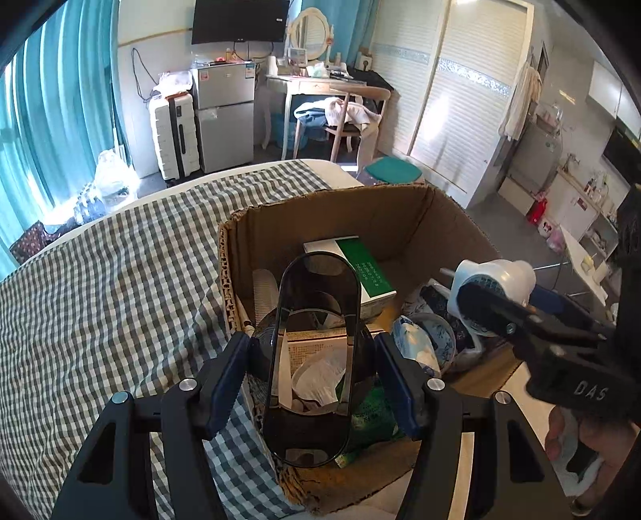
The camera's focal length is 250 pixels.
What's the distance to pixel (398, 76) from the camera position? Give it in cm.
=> 162.4 cm
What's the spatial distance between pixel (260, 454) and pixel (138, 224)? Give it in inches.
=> 15.4 in
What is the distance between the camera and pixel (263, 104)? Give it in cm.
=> 166.0 cm
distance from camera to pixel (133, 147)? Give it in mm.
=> 1335 mm
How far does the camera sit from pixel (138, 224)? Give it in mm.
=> 341 mm
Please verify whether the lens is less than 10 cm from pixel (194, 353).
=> nope
